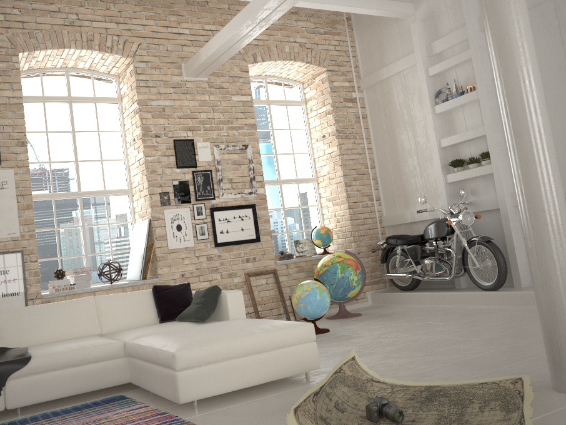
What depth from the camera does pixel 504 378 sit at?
11.8 feet

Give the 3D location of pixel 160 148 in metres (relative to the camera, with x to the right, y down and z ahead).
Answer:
(-1.60, -0.84, 7.15)

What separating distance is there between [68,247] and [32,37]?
2.65 metres

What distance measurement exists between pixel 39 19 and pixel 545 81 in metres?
6.05

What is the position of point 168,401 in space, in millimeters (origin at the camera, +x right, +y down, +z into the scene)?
(-838, 1379, 4029)

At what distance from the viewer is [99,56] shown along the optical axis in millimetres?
7011

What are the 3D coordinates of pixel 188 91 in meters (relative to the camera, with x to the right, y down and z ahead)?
(-1.28, -1.66, 7.50)

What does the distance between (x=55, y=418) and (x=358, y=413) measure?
7.10 ft

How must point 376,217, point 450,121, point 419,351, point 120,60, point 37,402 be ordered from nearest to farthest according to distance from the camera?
point 37,402, point 419,351, point 120,60, point 450,121, point 376,217

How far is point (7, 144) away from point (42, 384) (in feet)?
10.5

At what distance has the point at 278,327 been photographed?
4135 millimetres

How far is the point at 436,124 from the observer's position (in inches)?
314

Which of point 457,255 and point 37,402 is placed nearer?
point 37,402

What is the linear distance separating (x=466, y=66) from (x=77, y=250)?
567 centimetres

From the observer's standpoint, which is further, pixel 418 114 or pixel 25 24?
pixel 418 114

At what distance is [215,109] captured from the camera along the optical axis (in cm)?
768

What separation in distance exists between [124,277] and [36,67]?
3.02m

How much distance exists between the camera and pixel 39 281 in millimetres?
6118

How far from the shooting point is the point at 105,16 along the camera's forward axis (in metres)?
6.98

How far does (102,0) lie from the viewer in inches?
275

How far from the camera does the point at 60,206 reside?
7017 mm

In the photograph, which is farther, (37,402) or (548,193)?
(37,402)

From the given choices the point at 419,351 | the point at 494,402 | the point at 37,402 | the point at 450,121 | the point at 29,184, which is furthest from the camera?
the point at 450,121
